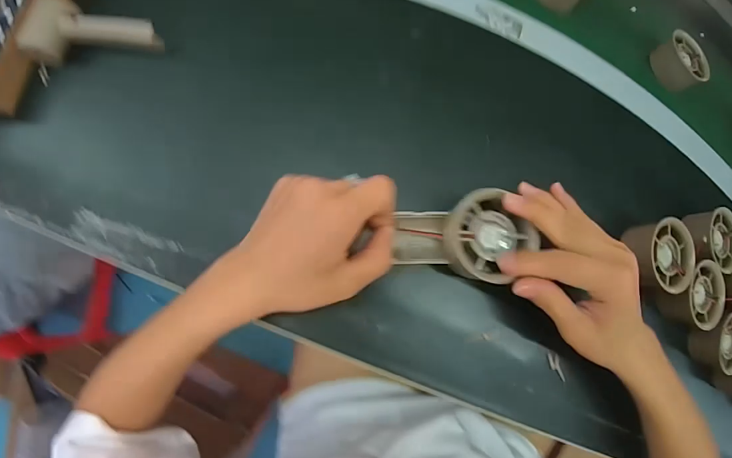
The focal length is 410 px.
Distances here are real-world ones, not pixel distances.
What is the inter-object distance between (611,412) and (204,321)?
0.347m

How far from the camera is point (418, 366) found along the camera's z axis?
11.38 inches

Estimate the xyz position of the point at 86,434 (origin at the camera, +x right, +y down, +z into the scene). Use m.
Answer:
(-0.210, 0.151, 0.230)

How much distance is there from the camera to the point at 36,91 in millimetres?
299

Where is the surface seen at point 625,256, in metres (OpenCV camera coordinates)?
(0.155, 0.008, 0.208)

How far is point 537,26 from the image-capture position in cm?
33.6

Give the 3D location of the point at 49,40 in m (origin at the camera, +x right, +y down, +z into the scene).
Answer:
(-0.271, -0.195, 0.267)

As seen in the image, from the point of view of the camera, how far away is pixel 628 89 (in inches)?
13.61

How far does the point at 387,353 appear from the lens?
289 millimetres

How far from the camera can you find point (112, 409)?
24.1cm

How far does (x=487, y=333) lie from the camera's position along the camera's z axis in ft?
0.960

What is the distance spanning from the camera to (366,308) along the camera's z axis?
292 mm

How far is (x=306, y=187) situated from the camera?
8.82 inches
